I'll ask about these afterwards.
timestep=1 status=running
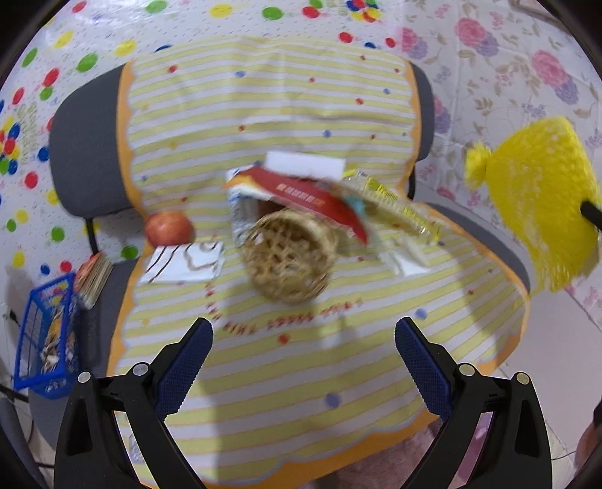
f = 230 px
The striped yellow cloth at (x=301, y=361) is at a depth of 19 centimetres.
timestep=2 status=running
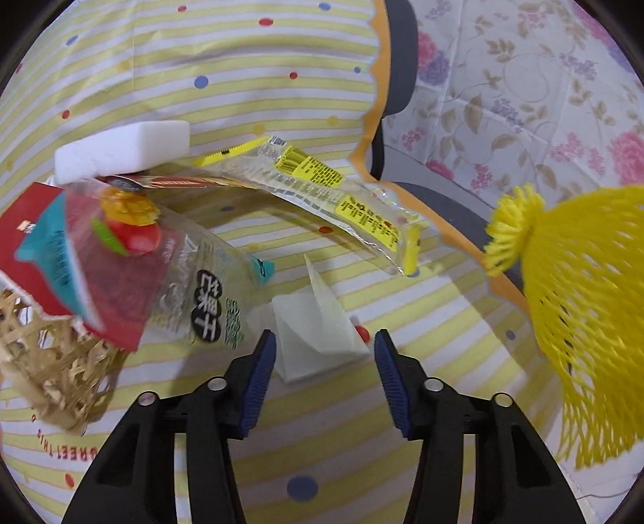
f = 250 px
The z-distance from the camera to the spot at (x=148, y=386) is 11 centimetres.
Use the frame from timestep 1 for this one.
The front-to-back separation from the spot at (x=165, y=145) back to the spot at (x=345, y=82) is 6 centimetres.
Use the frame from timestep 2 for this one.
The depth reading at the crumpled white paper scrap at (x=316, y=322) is 16 centimetres.
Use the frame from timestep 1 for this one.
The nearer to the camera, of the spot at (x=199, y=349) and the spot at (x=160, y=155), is the spot at (x=199, y=349).
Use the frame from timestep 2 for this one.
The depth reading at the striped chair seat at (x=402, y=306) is 17 centimetres.
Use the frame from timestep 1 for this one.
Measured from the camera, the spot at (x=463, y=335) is 20 centimetres away.
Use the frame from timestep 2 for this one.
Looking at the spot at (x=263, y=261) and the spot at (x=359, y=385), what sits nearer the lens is the spot at (x=359, y=385).
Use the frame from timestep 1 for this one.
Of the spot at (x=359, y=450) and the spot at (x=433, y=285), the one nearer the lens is the spot at (x=359, y=450).
